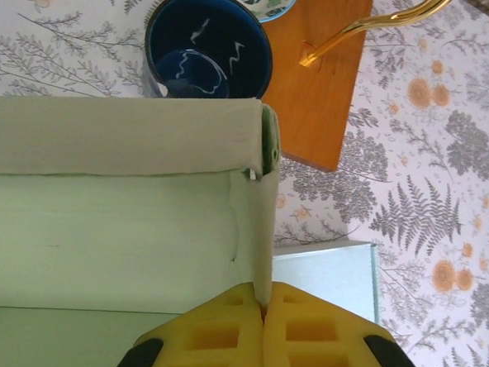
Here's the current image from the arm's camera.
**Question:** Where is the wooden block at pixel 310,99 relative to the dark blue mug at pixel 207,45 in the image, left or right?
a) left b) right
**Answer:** b) right

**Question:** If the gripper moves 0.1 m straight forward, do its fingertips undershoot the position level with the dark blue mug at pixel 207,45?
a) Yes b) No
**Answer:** a) Yes

